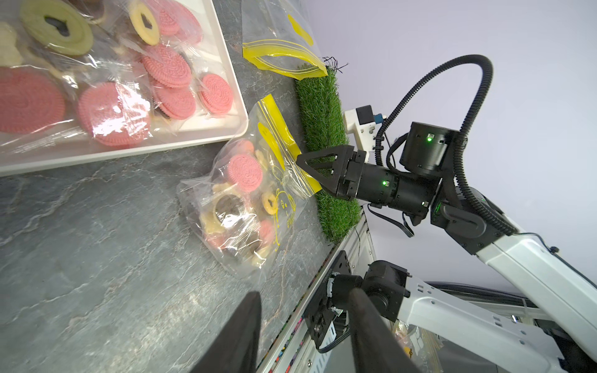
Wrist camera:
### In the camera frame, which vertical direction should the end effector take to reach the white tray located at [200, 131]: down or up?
up

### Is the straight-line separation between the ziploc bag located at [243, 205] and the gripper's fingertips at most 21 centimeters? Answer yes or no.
Yes.

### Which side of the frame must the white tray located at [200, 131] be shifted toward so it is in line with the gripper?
right

